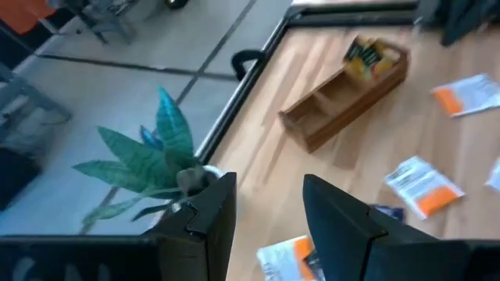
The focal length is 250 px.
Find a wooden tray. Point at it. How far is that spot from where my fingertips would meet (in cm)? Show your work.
Where the fingertips would meet: pixel (275, 186), depth ≈ 11.0 cm
Wooden tray: pixel (339, 90), depth ≈ 50.2 cm
Forward = object depth - fingertip depth = 50.2 - 11.0 = 39.2 cm
Right of the fingertips ≈ 16.5 cm
Down from the fingertips ≈ -12.2 cm
Total distance = √(forward² + right² + down²) = √(39.2² + 16.5² + (-12.2)²) = 44.2 cm
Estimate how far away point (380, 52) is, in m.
0.46
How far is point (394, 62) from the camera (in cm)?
46.0
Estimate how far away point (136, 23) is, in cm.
357.7
